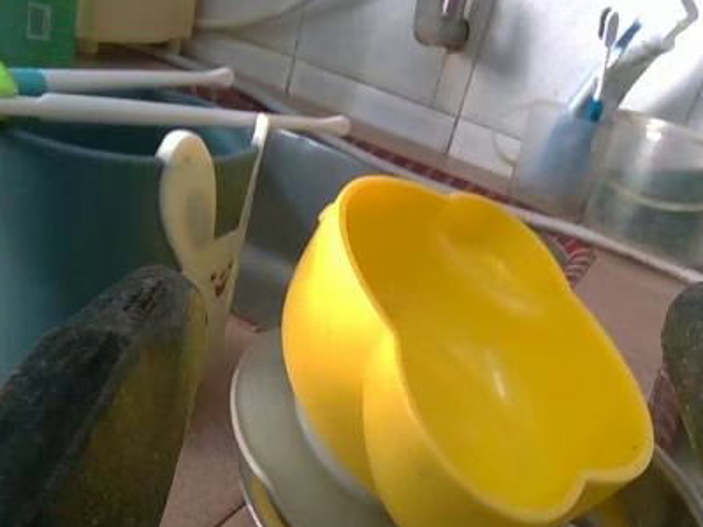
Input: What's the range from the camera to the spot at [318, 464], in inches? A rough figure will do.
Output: 7
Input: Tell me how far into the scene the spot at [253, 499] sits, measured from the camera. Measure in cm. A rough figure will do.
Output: 17
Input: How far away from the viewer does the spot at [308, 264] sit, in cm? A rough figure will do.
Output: 18
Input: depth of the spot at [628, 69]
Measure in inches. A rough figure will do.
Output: 20
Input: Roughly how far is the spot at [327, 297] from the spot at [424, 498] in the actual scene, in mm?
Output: 52
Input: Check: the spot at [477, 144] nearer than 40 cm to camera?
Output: no
